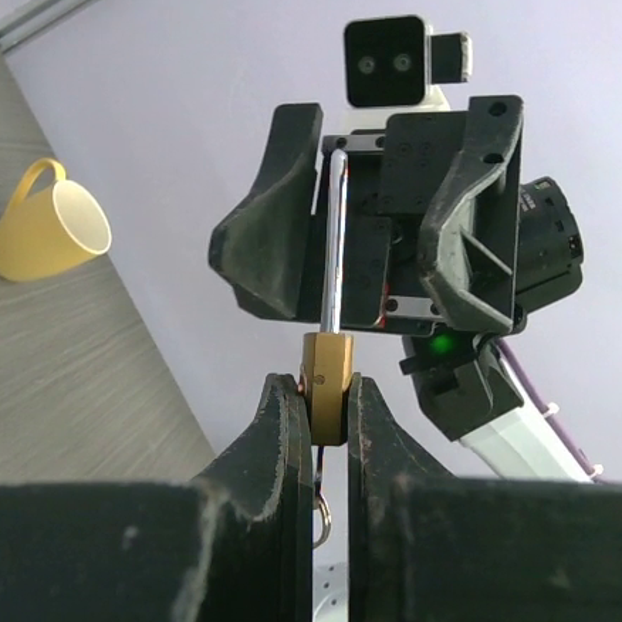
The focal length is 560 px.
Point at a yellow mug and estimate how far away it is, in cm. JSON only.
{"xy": [48, 240], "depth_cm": 53.7}
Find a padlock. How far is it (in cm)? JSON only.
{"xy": [327, 381], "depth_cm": 13.0}
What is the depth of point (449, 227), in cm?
17.9
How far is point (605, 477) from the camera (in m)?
0.822
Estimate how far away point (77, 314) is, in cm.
66.1
